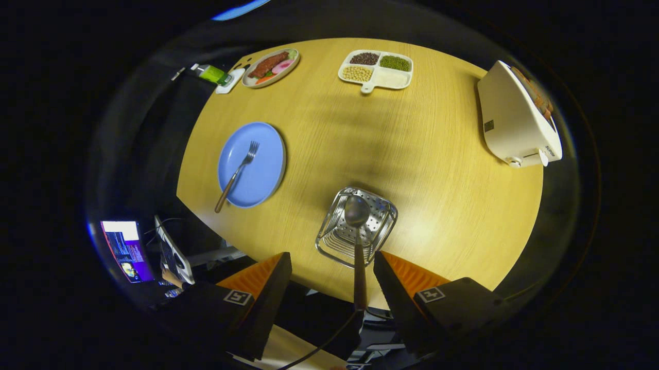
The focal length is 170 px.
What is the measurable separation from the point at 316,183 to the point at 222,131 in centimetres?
37.0

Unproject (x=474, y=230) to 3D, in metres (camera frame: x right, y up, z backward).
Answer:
(0.261, -0.081, -0.221)

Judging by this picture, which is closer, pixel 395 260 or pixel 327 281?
pixel 395 260

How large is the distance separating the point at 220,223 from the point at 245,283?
1.314ft

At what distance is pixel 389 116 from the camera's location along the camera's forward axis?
27.0 cm

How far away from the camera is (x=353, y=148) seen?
28.9cm

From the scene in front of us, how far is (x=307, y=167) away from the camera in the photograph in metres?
0.314

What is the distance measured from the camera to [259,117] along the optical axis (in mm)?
355

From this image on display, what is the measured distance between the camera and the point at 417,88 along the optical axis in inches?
9.83

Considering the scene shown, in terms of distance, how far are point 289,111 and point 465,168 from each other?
0.383 metres

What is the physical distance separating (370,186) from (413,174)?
0.253ft

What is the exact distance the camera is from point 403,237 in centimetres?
26.1

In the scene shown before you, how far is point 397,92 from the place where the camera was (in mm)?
263

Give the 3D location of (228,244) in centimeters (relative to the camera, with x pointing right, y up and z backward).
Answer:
(-97.1, -55.5, -127.2)

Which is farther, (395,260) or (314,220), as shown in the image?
(314,220)

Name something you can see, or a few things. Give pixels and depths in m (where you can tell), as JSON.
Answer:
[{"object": "wire cutlery holder", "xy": [383, 213]}, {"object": "white toaster", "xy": [515, 123]}, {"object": "blue plate", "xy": [264, 172], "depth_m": 0.334}, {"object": "fork", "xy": [238, 173], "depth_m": 0.358}, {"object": "spoon", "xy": [357, 226]}, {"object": "lit screen", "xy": [123, 249]}]

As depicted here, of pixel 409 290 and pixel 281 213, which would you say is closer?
pixel 409 290

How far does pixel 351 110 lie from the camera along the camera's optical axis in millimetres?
290
